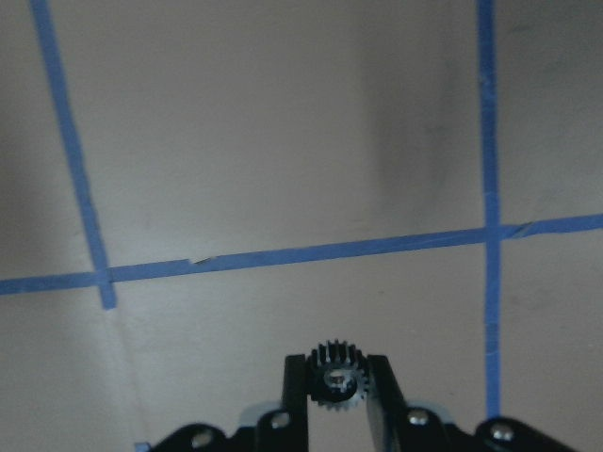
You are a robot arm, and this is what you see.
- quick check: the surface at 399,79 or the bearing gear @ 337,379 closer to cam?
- the bearing gear @ 337,379
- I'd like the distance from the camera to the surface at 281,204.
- 26.8 centimeters
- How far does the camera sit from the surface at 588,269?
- 28.7 centimeters
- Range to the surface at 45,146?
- 25.4 centimeters
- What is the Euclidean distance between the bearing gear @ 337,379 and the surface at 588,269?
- 22.9 centimeters
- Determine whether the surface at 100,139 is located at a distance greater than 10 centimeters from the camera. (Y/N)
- Y
